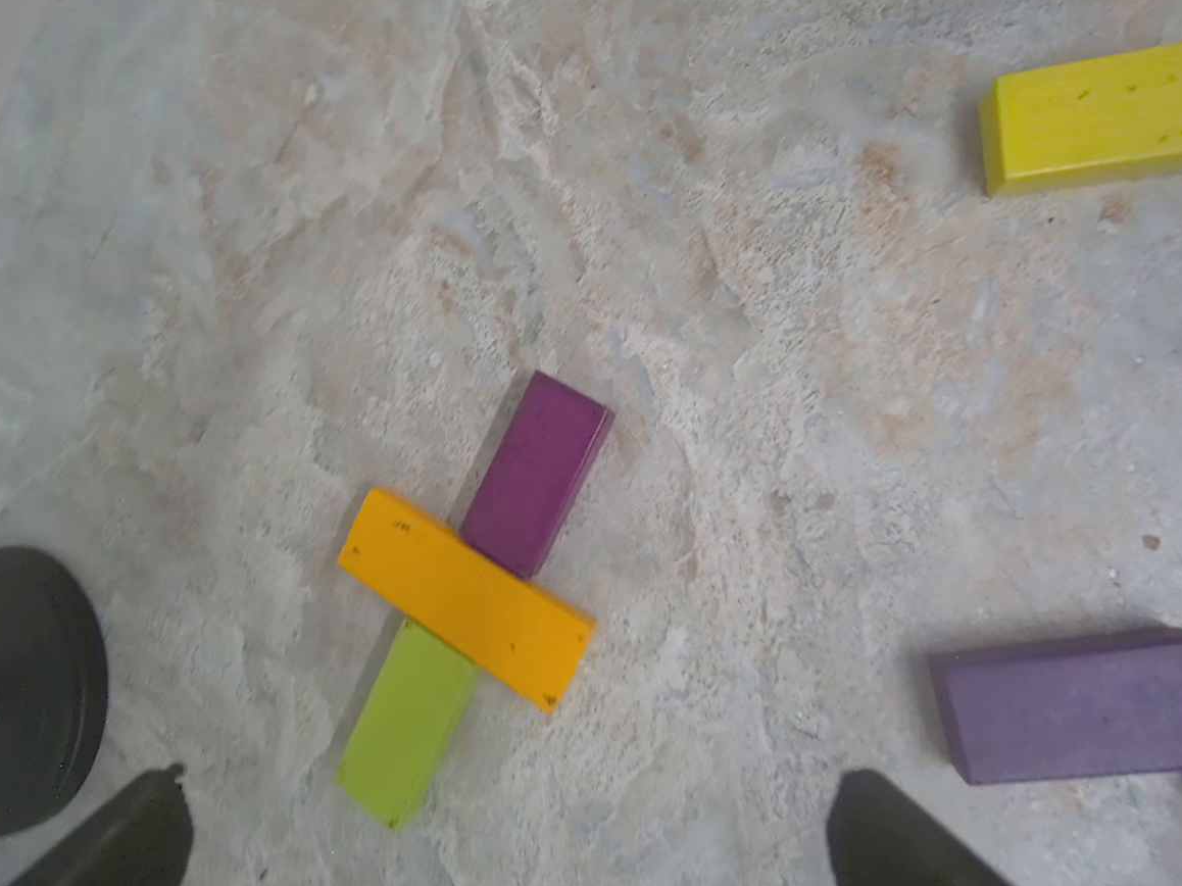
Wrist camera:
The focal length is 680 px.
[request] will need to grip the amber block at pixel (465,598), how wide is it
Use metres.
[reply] About 0.030 metres.
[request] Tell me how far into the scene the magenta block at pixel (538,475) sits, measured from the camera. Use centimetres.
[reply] 22.4 centimetres from the camera.
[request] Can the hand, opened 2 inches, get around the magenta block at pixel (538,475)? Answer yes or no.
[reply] Yes
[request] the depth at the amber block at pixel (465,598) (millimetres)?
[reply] Maybe 226 millimetres.
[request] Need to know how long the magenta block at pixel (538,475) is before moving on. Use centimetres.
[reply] It's about 5.9 centimetres long.
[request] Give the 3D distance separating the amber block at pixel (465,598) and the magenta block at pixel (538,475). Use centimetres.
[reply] My estimate is 4.5 centimetres.
